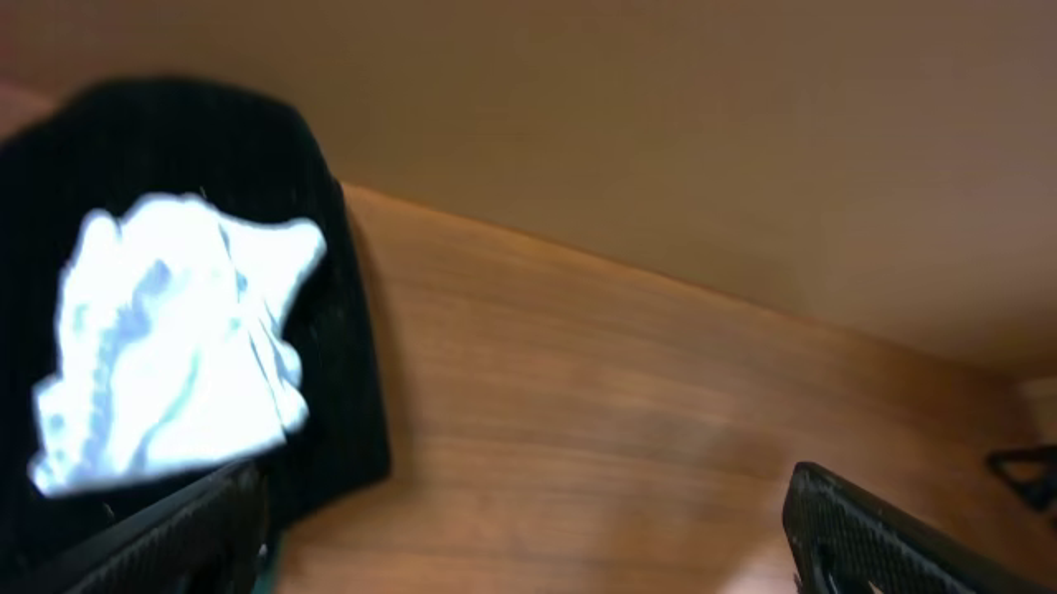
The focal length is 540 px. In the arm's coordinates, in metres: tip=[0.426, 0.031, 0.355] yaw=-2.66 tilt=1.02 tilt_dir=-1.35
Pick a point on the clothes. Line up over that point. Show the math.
Clothes: at (165, 337)
Where the gripper would land: (327, 566)
Error right in the image ≈ -0.111 m
Error up in the image ≈ 0.096 m
Image right, in the arm's axes = (cos(yaw), sin(yaw)) = (cos(-2.66), sin(-2.66)) = (-0.886, -0.463)
Image up, in the arm's axes = (-sin(yaw), cos(yaw)) = (0.463, -0.886)
Move = error right · image right + error up · image up = -0.111 · (-0.886, -0.463) + 0.096 · (0.463, -0.886) = (0.143, -0.034) m
New position = tip + move = (0.426, 0.031) + (0.143, -0.034) = (0.569, -0.003) m
Distance to move = √(0.143² + (-0.034)²) = 0.147 m
Lined up before the move (within 0.02 m)? 0.147 ≥ 0.02, so no
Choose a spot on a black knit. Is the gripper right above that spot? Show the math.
Black knit: at (339, 396)
Where the gripper would land: (327, 566)
Error right in the image ≈ -0.020 m, ignoring height (the point only appears right of the landing spot because of the viewpoint)
Error up in the image ≈ 0.088 m
Image right, in the arm's axes = (cos(yaw), sin(yaw)) = (cos(-2.66), sin(-2.66)) = (-0.886, -0.463)
Image up, in the arm's axes = (-sin(yaw), cos(yaw)) = (0.463, -0.886)
Move = error right · image right + error up · image up = -0.020 · (-0.886, -0.463) + 0.088 · (0.463, -0.886) = (0.058, -0.069) m
New position = tip + move = (0.426, 0.031) + (0.058, -0.069) = (0.484, -0.038) m
Distance to move = √(0.058² + (-0.069)²) = 0.090 m
Lined up (within 0.02 m)? 0.090 ≥ 0.02, so no
